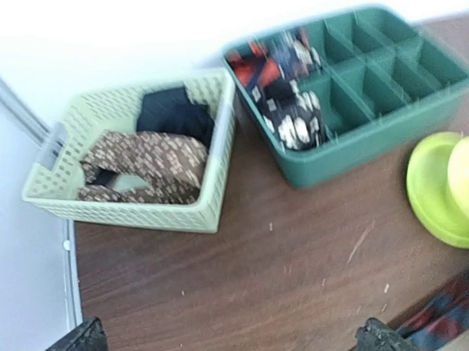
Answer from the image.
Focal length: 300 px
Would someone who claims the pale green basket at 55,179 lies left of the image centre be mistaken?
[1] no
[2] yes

[1] no

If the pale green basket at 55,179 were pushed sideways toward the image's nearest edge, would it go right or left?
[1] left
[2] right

[1] left

